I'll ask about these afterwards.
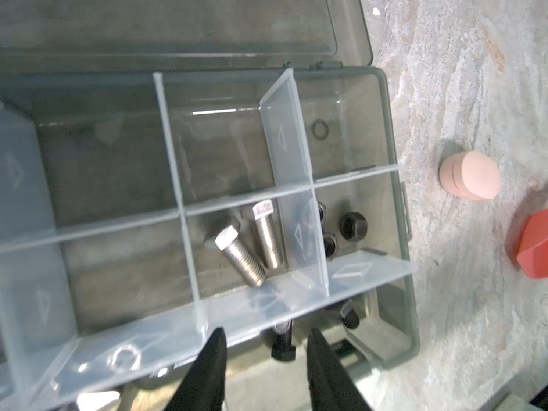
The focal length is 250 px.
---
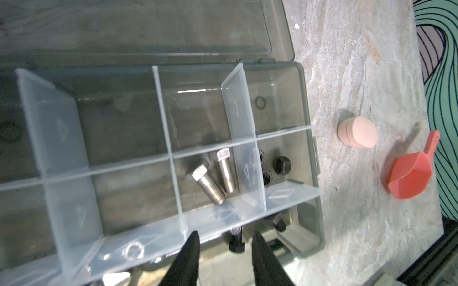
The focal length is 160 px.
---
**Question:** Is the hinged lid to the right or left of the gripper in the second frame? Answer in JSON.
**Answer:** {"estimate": "left"}

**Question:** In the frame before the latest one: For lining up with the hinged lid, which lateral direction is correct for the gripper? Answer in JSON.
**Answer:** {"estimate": "left"}

